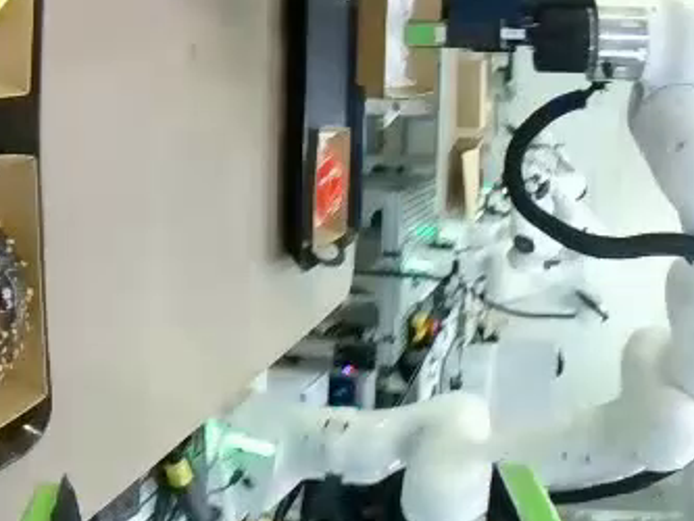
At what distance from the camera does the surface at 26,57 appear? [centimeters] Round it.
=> 37
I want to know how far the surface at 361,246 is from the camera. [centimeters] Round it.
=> 284
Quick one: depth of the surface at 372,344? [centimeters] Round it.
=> 290
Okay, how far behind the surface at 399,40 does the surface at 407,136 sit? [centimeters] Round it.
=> 237
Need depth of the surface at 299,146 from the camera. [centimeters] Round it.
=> 88
